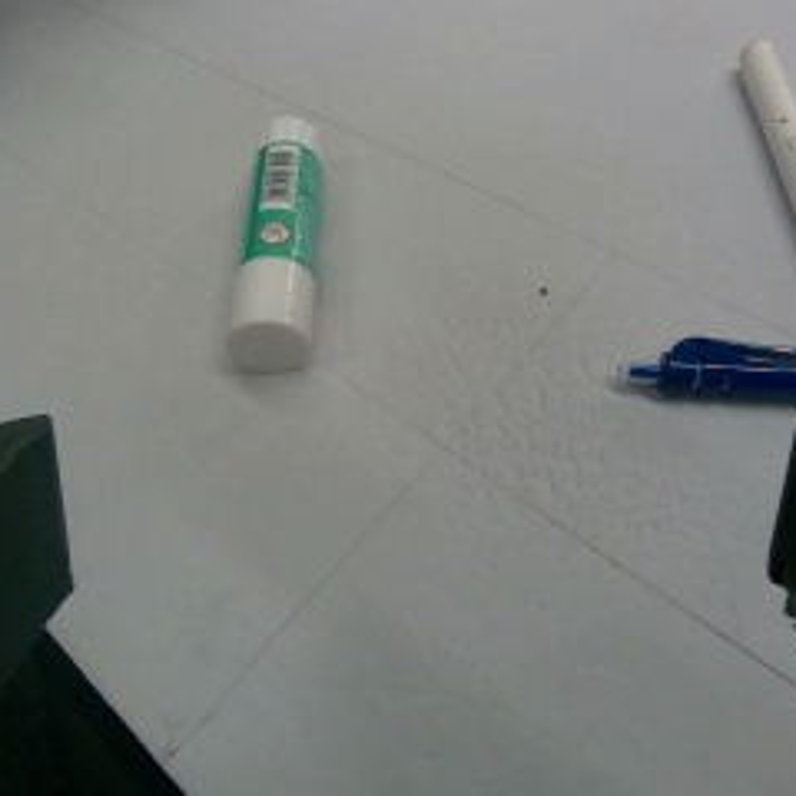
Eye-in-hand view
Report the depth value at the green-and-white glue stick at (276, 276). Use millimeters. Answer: 218 mm
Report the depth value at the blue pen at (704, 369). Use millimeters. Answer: 198 mm
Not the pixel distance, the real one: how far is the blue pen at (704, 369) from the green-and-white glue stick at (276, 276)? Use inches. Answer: 4.9 in
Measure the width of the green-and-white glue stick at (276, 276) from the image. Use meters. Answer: 0.022 m
